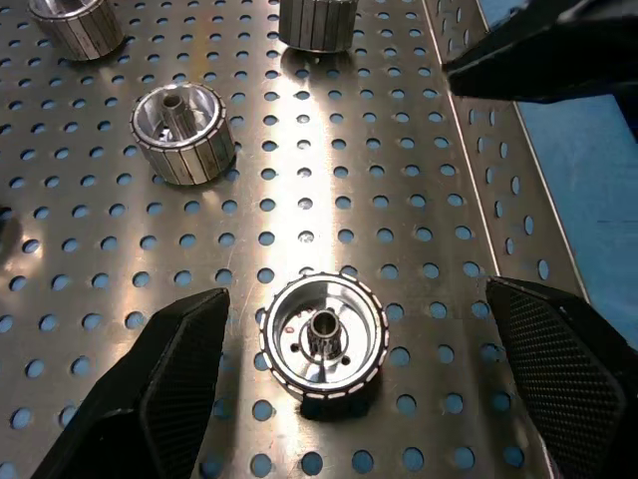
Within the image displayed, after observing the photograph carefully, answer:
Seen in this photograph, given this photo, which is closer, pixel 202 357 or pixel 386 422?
pixel 202 357

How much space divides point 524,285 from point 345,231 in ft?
0.206

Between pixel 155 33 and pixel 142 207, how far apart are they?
0.333 ft

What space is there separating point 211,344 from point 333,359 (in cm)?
3.3

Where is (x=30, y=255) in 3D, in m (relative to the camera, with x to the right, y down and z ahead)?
(-0.099, 0.005, 0.132)

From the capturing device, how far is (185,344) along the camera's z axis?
0.074 metres

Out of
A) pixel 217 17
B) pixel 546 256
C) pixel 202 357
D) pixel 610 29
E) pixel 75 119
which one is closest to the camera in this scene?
pixel 610 29

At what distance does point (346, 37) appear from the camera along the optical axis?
173 mm

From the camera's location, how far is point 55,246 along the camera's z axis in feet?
0.438

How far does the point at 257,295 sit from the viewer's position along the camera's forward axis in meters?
0.126

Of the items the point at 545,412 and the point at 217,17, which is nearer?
the point at 545,412

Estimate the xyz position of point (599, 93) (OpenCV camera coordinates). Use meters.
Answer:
(0.051, -0.027, 0.070)

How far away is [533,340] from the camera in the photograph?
0.268 feet

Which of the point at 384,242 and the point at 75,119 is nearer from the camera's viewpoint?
the point at 384,242

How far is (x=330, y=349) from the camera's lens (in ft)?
0.337

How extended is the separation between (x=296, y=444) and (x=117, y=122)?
142mm

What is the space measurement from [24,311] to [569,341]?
0.149 metres

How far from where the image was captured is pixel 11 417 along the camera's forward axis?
0.110 metres

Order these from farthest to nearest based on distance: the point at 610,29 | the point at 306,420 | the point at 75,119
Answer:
the point at 75,119
the point at 306,420
the point at 610,29

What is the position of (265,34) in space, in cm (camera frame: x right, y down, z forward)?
(-2.6, -10.0, 18.8)

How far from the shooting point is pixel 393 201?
143 mm

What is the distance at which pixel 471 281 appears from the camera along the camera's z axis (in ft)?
0.425

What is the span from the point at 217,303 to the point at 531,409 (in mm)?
73
